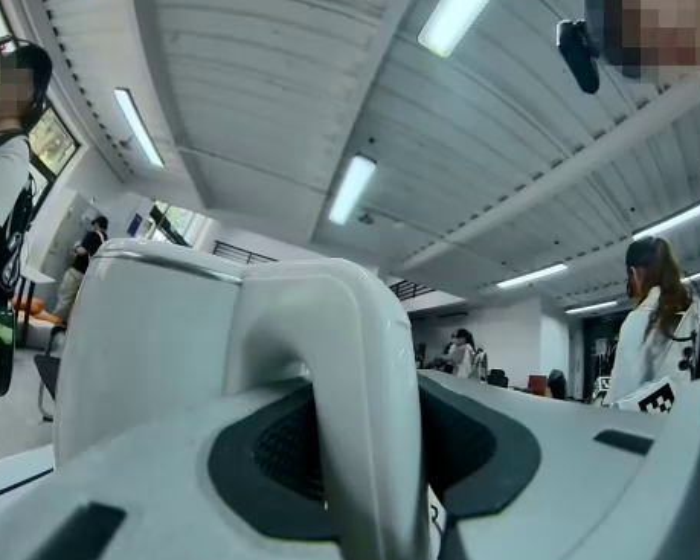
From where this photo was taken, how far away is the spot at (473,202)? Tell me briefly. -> Somewhere near 2.39 metres.
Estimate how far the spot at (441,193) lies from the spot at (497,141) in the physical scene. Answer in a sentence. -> My estimate is 0.90 metres.
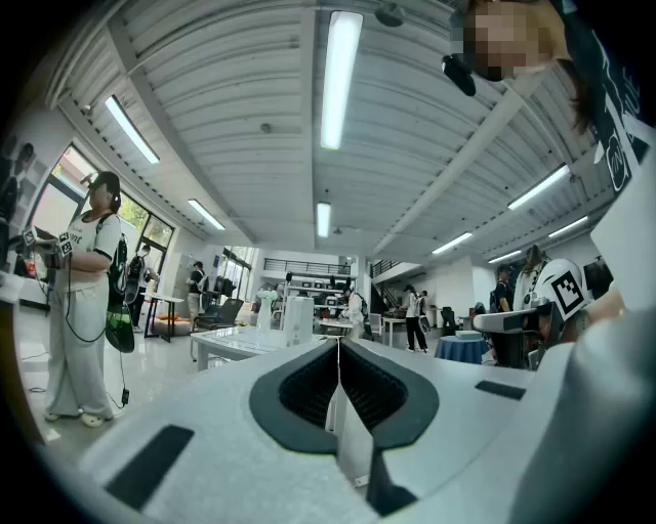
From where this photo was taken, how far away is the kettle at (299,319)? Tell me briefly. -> Somewhere near 0.62 metres.
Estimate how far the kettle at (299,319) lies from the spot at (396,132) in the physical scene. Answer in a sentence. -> My estimate is 2.11 metres.
